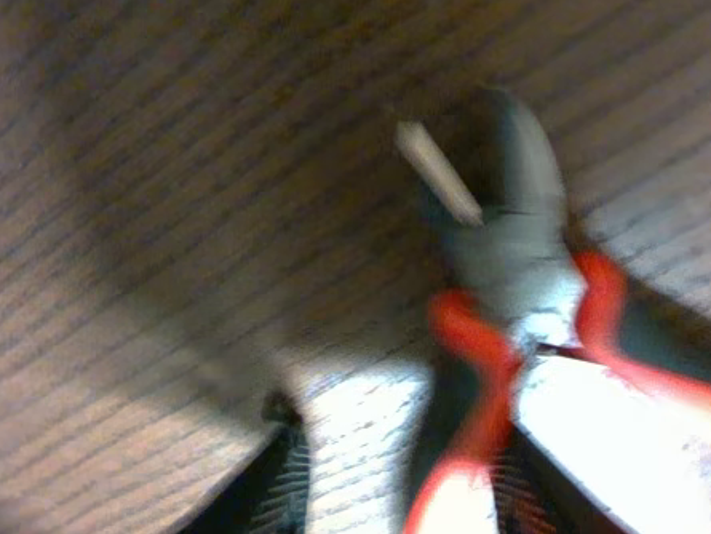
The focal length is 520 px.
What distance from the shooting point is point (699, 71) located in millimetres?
62

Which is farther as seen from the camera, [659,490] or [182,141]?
[659,490]

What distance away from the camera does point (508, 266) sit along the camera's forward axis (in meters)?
0.072

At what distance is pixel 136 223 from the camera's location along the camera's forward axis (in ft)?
0.263

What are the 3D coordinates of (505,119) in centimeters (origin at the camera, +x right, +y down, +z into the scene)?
(2.0, -2.0, 6.7)

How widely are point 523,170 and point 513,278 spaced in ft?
0.051

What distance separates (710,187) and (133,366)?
0.096 m

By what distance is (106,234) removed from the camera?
82 millimetres

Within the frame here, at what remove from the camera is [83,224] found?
0.266 feet

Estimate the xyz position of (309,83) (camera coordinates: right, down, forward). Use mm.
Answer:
(-6, -24, 68)

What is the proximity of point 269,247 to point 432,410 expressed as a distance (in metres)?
0.041

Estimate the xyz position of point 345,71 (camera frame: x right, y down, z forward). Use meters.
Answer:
(-0.001, -0.025, 0.067)

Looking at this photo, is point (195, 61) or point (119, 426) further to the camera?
point (119, 426)

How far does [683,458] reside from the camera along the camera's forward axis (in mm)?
92

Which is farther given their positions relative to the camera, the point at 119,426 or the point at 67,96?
the point at 119,426

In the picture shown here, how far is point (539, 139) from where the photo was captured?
0.068 meters

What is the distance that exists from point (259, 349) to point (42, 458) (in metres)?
0.054

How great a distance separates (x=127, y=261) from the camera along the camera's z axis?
8.3 centimetres

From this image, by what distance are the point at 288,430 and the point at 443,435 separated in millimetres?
26

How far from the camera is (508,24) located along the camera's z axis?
6.2cm
